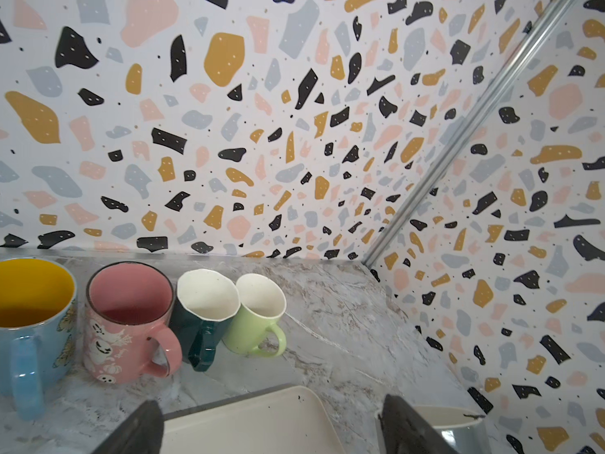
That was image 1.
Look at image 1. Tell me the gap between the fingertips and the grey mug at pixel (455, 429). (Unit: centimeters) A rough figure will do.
16
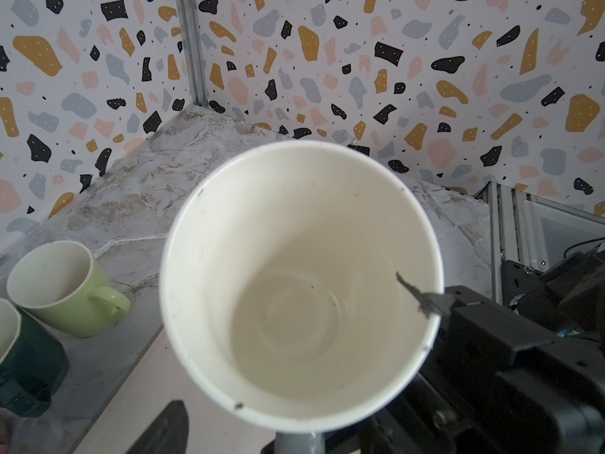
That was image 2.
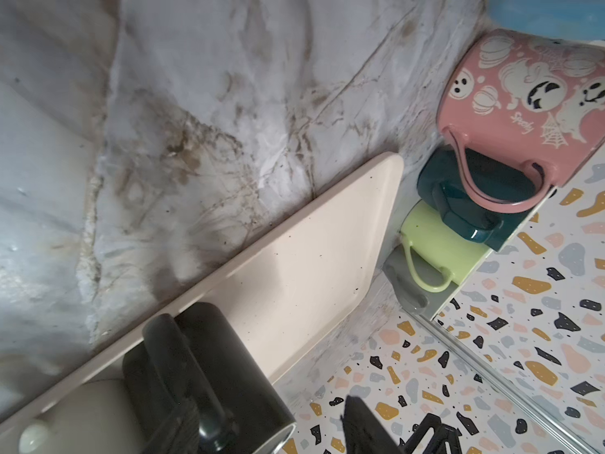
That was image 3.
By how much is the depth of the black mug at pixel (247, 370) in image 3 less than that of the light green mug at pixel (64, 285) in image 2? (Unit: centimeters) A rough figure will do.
17
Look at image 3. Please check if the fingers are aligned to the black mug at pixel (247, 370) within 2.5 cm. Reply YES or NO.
NO
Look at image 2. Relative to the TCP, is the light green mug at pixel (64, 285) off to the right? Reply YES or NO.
NO
